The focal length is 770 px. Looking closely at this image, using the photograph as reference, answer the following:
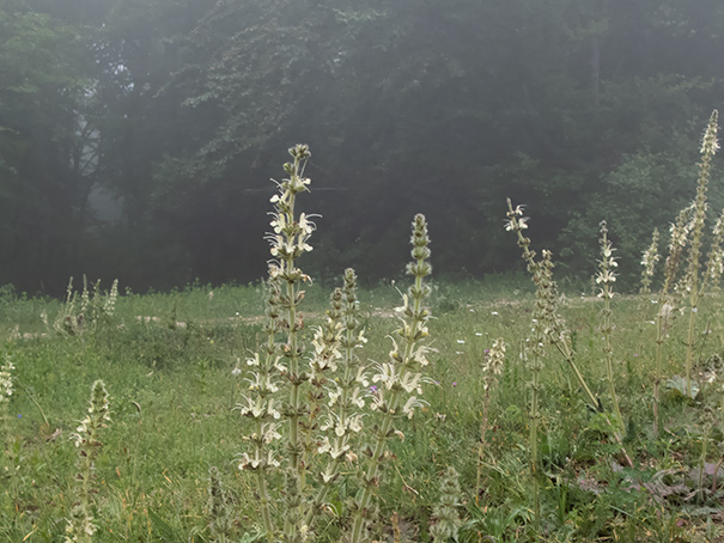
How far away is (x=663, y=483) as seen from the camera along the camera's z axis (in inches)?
131

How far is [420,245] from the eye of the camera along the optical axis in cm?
170

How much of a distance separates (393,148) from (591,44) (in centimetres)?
649

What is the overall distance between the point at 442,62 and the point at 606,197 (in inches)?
240

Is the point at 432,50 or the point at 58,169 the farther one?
the point at 58,169

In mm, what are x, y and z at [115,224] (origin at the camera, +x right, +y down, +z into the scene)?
(-8857, -1610, 28971)

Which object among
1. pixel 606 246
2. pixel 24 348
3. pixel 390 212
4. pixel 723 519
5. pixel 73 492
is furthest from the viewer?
pixel 390 212

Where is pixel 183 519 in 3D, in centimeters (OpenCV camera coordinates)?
(-77, 108, 331)

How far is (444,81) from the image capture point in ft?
74.1

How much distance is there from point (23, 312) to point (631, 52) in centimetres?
1899

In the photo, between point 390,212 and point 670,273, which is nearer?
point 670,273

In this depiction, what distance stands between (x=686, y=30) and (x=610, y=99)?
469cm

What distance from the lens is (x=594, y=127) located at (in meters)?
22.2

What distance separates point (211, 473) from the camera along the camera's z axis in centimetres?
188

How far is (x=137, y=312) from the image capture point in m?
12.8

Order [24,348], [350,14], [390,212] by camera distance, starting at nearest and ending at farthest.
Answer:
[24,348] → [350,14] → [390,212]

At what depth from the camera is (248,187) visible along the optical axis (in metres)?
25.9

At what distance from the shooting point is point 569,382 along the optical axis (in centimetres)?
484

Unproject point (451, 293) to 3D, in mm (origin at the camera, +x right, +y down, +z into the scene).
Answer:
(1814, 465, 15532)

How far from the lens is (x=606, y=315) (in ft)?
12.6

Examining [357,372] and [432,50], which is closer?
[357,372]

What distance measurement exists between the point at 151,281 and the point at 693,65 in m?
19.2

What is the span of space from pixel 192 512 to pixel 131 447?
1676 mm
